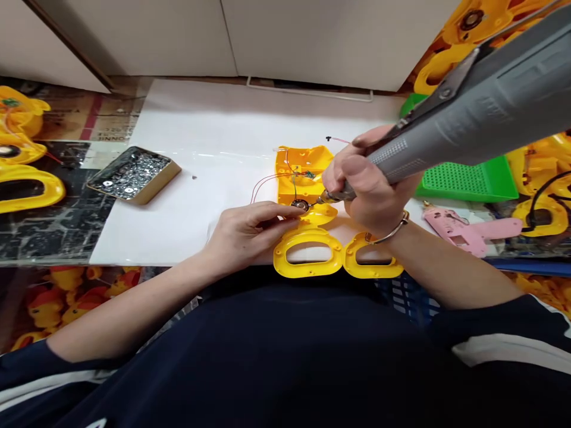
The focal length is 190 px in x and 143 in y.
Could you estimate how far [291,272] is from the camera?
230mm

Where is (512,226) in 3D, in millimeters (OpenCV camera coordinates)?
(319, 23, 251)

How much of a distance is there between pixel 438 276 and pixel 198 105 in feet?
1.526

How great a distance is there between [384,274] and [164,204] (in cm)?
31.3

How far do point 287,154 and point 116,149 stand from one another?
255 millimetres

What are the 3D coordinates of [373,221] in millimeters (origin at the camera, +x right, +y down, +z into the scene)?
(78, 9, 164)

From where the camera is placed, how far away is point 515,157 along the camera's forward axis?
0.876 ft

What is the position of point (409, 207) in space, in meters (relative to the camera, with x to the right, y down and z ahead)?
(0.192, -0.013, 0.284)

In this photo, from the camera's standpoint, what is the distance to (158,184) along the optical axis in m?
0.267

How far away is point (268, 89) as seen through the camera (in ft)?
1.147

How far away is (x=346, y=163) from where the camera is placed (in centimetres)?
11.9

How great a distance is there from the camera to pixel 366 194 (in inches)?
4.94

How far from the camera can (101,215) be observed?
0.862 feet

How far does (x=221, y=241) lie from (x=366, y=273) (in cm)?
17.9

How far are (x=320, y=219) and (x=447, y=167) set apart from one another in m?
0.248

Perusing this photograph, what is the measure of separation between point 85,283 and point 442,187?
48.54 inches

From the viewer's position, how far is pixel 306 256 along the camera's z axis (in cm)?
25.2

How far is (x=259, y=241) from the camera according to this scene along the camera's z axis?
0.198 m
